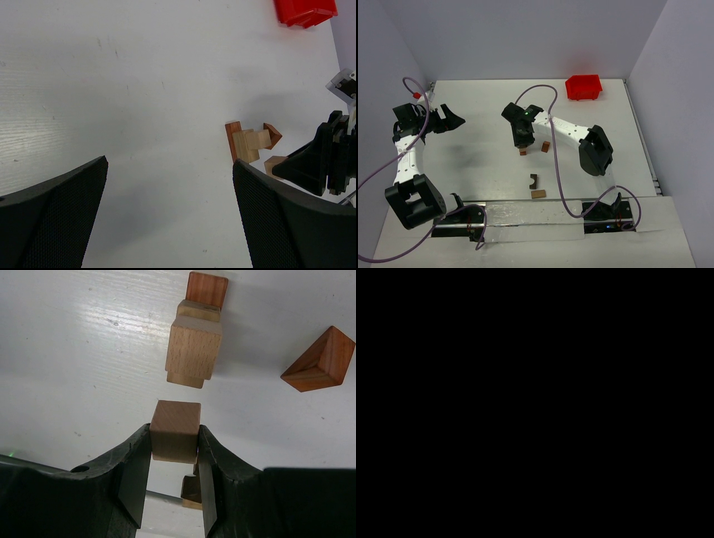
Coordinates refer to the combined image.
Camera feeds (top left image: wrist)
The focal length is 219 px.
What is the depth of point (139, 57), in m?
0.353
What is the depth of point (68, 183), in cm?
9.9
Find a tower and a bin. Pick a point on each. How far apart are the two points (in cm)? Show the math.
Tower: at (244, 142), depth ≈ 40.0 cm
Bin: at (305, 11), depth ≈ 54.0 cm
Offset across the image ≈ 37.9 cm
Depth offset = 54.0 - 40.0 = 14.0 cm
Straight-line distance = √(offset across the image² + depth offset²) = √(37.9² + 14.0²) = 40.4 cm
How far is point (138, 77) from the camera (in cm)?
34.8
